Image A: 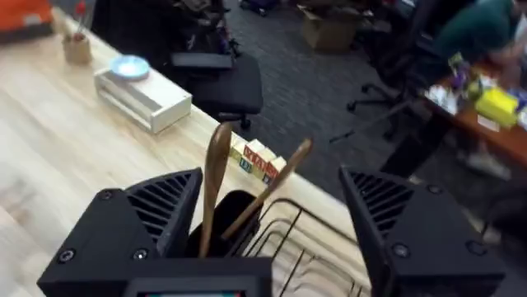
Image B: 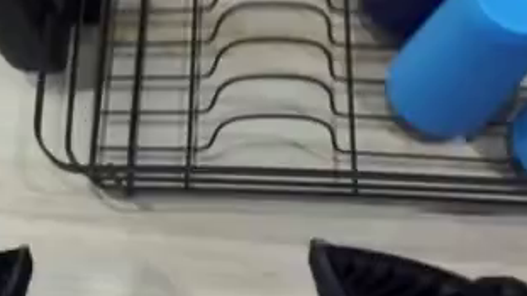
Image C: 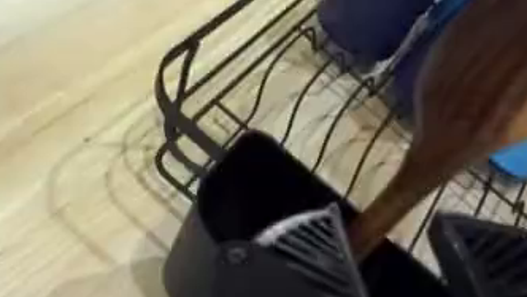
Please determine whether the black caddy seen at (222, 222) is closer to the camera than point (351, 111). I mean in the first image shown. yes
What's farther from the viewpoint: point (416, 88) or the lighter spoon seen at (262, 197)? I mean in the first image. Point (416, 88) is the more distant one.
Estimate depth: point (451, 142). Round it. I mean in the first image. 2.5 meters.
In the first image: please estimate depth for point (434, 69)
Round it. 2.0 meters.
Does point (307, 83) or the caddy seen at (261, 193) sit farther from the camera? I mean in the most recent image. Point (307, 83) is the farther one.
